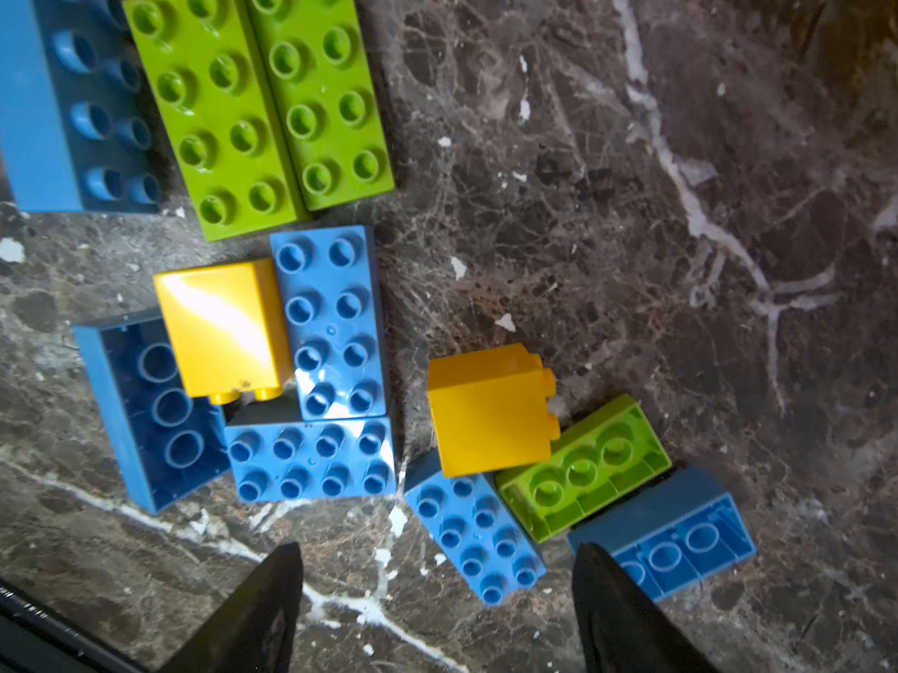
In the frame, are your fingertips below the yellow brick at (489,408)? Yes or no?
Yes.

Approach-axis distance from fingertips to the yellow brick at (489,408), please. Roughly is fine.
0.04 m.

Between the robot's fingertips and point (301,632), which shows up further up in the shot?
The robot's fingertips.

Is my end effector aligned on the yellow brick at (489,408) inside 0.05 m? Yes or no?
Yes.

